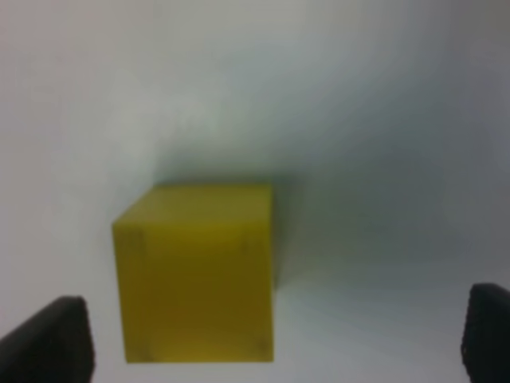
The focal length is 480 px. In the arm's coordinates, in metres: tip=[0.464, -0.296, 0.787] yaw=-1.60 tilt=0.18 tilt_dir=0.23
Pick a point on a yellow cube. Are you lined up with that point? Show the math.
Yellow cube: at (195, 274)
Going straight down, the gripper lands at: (272, 311)
Offset right in the picture: about -0.019 m
Offset up in the picture: about 0.010 m
Picture right, in the arm's axes = (cos(yaw), sin(yaw)) = (cos(-1.60), sin(-1.60)) = (-0.029, -1.000)
Picture up, in the arm's axes = (-sin(yaw), cos(yaw)) = (1.000, -0.029)
Move = offset right * picture right + offset up * picture up = -0.019 * (-0.029, -1.000) + 0.010 * (1.000, -0.029) = (0.011, 0.019) m
Target = tip + move = (0.464, -0.296) + (0.011, 0.019) = (0.475, -0.277) m
Length of the move = sqrt(0.011^2 + 0.019^2) = 0.022 m
Lined up (within 0.02 m)? 0.022 >= 0.02, so no
